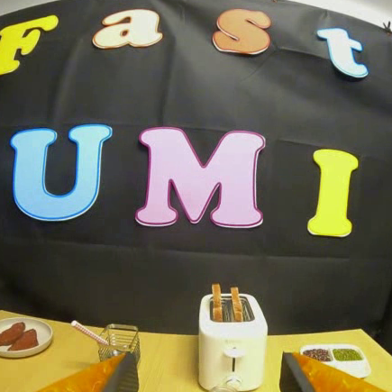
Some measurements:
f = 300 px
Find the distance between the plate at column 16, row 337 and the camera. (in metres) 0.545 metres
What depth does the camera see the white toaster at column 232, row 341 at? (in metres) 0.406 metres
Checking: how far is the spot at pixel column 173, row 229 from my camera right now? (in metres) 0.765 metres
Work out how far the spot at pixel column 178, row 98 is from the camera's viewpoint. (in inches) 31.6 inches
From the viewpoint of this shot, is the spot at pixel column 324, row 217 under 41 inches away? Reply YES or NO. YES
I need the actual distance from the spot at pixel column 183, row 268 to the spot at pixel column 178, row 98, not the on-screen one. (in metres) 0.540 metres
